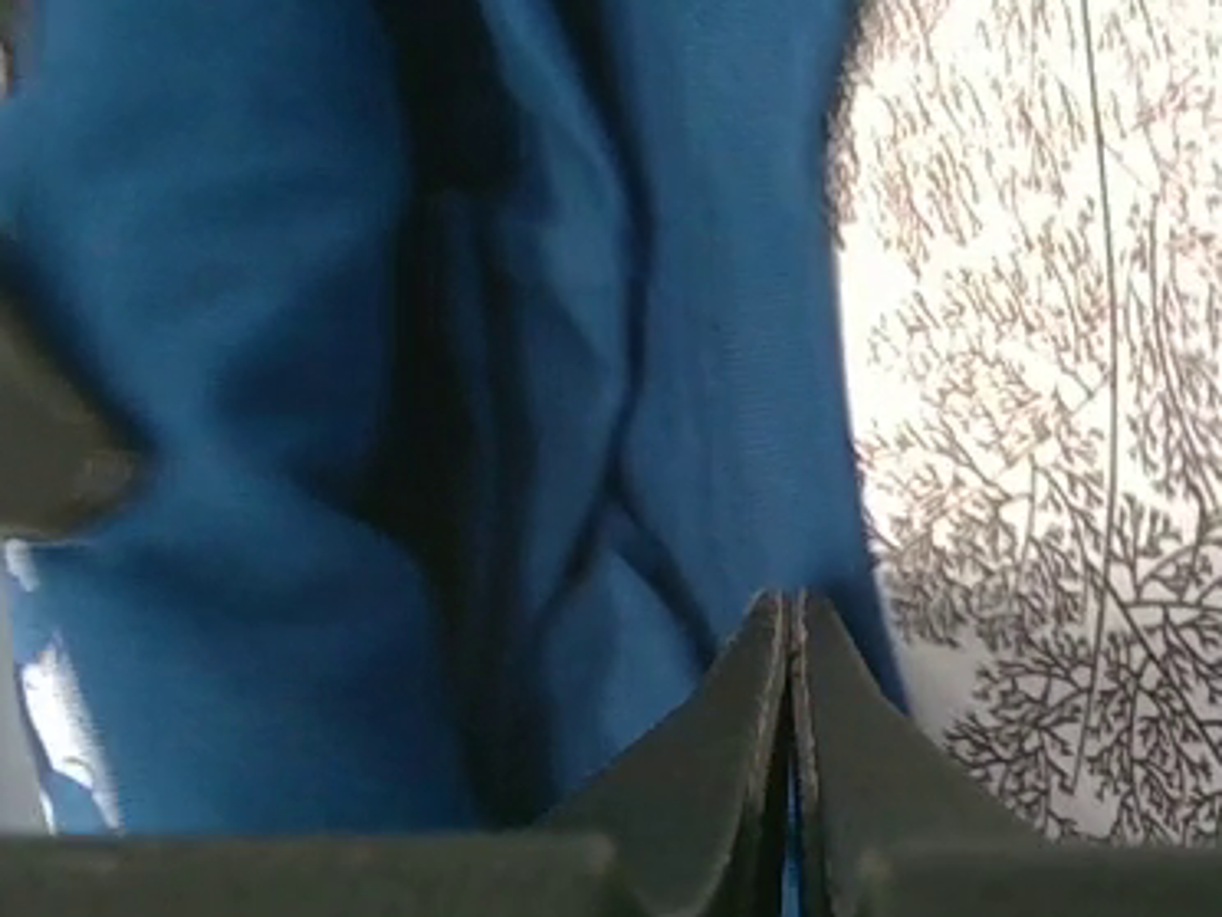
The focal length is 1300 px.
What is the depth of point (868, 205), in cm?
14.5
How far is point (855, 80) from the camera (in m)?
0.14
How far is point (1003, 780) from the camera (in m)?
0.14
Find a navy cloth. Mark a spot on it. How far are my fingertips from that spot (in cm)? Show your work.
Where the fingertips would meet: pixel (790, 621), depth ≈ 14.9 cm
Navy cloth: pixel (402, 162), depth ≈ 15.5 cm
Forward = object depth − fingertip depth = 15.5 − 14.9 = 0.6 cm
Right of the fingertips ≈ -4.7 cm
Down from the fingertips ≈ -5.4 cm
Straight-line distance = √(forward² + right² + down²) = √(0.6² + (-4.7)² + (-5.4)²) = 7.2 cm
